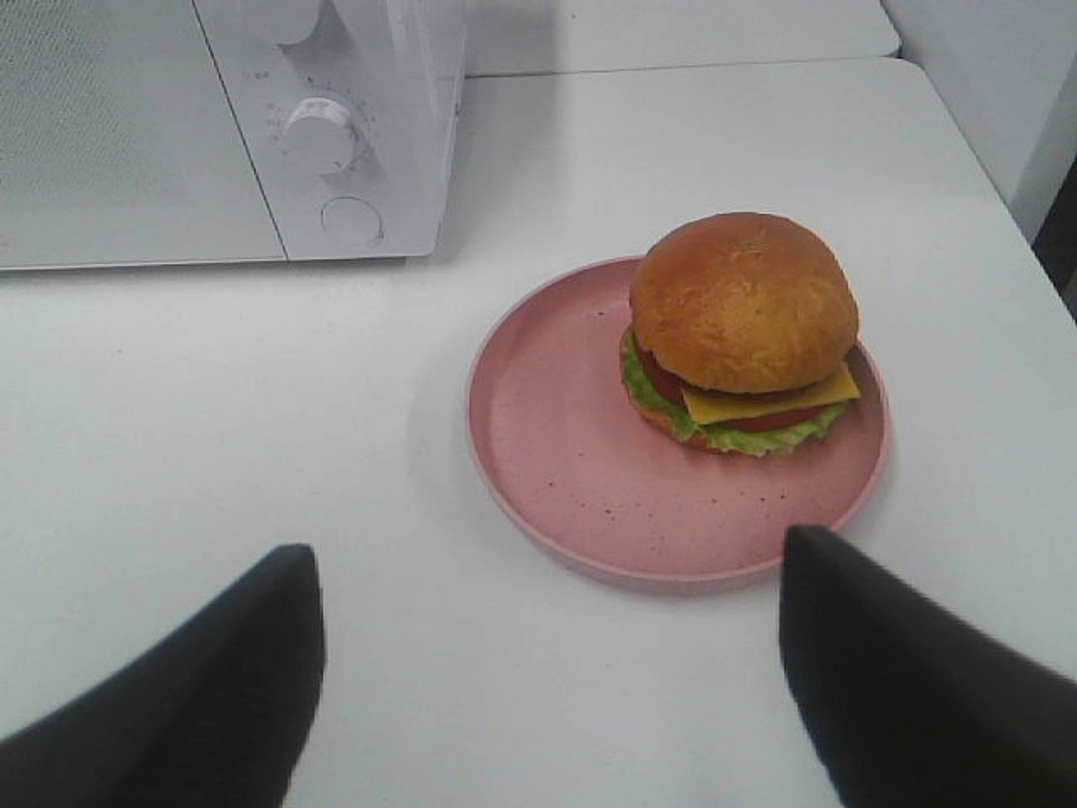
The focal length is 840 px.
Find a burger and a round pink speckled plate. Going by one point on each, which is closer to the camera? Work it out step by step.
Burger: pixel (737, 337), depth ≈ 37.4 cm
Round pink speckled plate: pixel (652, 514), depth ≈ 41.2 cm
Compare the depths: 37.4 < 41.2
Answer: burger
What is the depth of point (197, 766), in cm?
7.9
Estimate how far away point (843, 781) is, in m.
0.103
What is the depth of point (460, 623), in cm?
38.3
